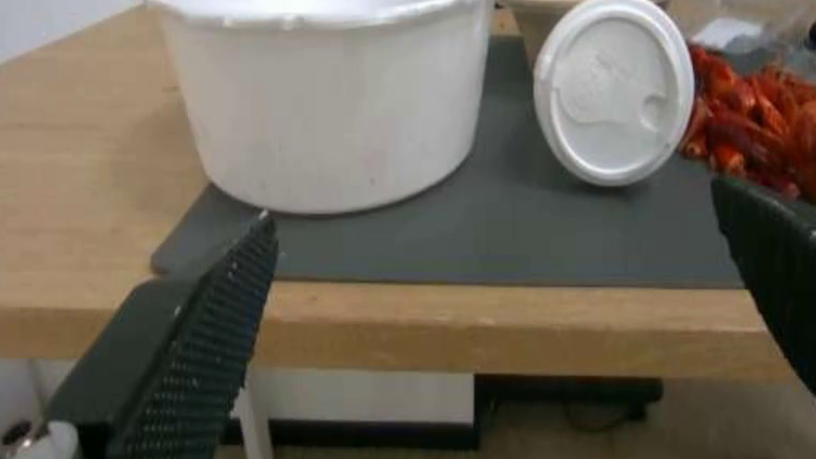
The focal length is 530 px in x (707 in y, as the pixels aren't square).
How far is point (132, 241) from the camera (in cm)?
29.9
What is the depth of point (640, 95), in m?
0.30
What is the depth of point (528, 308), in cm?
25.2
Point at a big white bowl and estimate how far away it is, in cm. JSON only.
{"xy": [328, 76], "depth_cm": 27.2}
